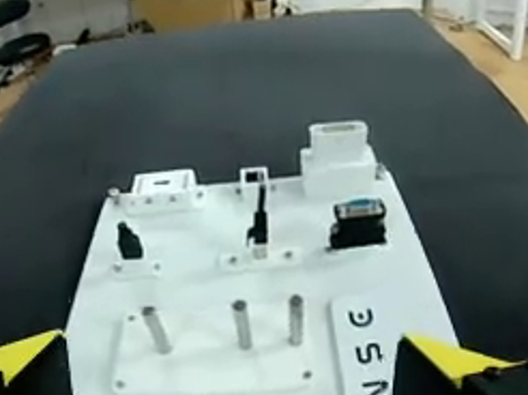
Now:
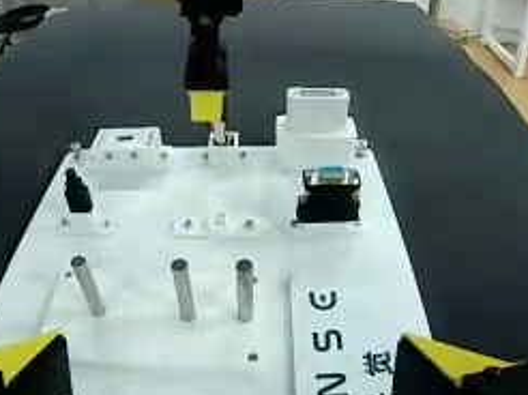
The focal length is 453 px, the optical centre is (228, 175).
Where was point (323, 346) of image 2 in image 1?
[365, 358]
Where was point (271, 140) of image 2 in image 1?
[296, 171]
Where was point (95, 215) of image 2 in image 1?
[146, 260]
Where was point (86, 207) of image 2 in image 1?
[137, 253]
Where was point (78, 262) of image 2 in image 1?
[148, 312]
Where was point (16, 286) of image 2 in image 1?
[80, 333]
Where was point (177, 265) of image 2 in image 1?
[237, 305]
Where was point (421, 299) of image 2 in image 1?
[446, 307]
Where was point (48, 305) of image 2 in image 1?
[116, 348]
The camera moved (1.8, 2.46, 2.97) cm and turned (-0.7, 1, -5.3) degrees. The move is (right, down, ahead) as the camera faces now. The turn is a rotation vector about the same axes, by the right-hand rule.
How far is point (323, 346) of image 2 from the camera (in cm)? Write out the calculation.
Match in image 1: (365, 358)
Lens distortion: too large to triangulate
Estimated depth ≈ 21.3 cm
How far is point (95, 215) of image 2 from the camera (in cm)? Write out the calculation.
Match in image 1: (146, 260)
Lens distortion: small
With the camera's turn undone = (146, 260) rotated by (0.7, -1, 5.3) degrees = (131, 246)
Parallax in x = 131 - 95 = 36 px
Pixels from centre = 131 - 228 = -97 px
Depth = (focal length · move right - pixels from centre · move ahead) / parallax = (453 · 1.8 - (-97) · 2.97) / 36 = (815.4 - (-288.09)) / 36 = 1103.49 / 36 = 30.7 cm
